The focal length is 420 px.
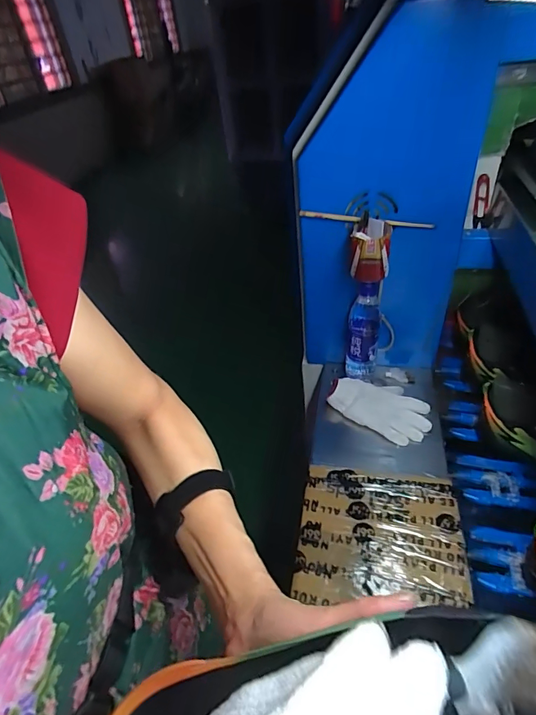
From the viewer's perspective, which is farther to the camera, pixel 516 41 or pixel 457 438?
pixel 457 438

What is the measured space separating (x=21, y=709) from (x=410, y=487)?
608 mm

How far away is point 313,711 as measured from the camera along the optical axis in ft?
0.499

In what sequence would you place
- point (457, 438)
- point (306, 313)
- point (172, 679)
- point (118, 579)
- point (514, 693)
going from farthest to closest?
point (306, 313) > point (457, 438) > point (118, 579) > point (172, 679) > point (514, 693)

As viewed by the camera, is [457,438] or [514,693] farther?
[457,438]

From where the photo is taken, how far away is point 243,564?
1.019 ft

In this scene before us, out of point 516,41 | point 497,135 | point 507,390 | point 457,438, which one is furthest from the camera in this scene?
point 457,438

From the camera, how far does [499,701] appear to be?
18.9cm

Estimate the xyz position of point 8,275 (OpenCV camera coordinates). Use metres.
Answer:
(-0.132, -0.042, 0.213)

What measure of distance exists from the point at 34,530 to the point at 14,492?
2.1 cm

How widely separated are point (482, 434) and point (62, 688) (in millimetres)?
775

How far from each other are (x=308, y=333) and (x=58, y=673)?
76.9cm

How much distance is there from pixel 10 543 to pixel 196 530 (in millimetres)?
168

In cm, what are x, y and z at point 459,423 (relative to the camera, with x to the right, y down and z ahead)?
(38.0, 13.0, 82.4)

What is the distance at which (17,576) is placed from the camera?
19.2cm

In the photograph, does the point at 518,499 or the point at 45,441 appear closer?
the point at 45,441

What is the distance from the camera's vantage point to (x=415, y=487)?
68.9cm

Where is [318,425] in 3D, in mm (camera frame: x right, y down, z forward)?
(105, 141, 861)

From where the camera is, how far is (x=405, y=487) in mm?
692

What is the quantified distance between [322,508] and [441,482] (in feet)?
0.665

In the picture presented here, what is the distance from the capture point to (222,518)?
0.340 metres

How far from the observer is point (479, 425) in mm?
812

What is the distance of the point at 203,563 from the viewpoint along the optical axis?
32.4 centimetres
